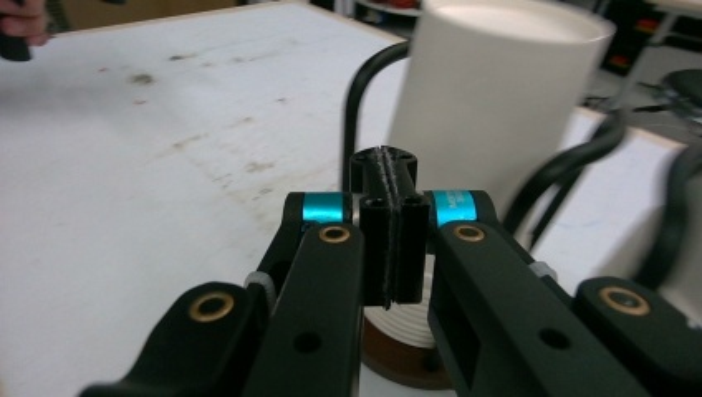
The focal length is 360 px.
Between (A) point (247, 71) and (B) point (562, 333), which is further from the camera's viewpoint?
(A) point (247, 71)

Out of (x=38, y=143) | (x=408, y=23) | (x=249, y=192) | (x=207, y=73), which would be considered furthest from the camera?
(x=408, y=23)

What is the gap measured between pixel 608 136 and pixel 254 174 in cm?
23.2

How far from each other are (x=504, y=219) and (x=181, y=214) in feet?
0.699

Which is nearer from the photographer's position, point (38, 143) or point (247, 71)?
point (38, 143)

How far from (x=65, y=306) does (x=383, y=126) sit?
27.4 centimetres

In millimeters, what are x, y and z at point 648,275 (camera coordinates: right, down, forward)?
(65, 17, 78)

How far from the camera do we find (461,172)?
0.111m

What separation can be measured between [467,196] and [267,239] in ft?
0.555

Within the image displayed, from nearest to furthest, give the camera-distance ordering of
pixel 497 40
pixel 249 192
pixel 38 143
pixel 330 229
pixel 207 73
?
pixel 330 229 < pixel 497 40 < pixel 249 192 < pixel 38 143 < pixel 207 73

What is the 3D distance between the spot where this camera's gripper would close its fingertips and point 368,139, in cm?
22.6

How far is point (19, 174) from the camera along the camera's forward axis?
262mm

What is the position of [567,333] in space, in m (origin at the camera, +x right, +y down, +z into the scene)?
(0.030, 0.019, 0.049)

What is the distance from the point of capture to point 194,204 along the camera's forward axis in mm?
250

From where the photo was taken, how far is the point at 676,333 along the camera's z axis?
51mm

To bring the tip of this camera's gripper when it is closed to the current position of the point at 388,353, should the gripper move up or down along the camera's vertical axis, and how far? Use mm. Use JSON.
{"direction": "down", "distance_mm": 67}

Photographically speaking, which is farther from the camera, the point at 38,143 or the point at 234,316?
the point at 38,143

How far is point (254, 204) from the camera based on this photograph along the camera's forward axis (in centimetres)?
25.4

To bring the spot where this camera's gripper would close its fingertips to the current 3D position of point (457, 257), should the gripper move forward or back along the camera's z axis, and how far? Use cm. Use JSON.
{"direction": "back", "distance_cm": 4.7}

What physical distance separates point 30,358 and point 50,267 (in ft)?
0.183

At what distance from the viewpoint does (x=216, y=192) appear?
261 mm

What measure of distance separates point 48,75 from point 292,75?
25.8 cm

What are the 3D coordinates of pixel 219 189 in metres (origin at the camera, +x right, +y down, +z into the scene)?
(-0.096, -0.006, 0.263)

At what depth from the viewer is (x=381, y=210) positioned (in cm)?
8.1

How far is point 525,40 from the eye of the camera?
97mm

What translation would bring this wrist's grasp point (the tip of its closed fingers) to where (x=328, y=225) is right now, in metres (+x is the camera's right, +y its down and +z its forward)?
(-0.013, -0.001, -0.037)

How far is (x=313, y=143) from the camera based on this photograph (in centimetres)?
31.8
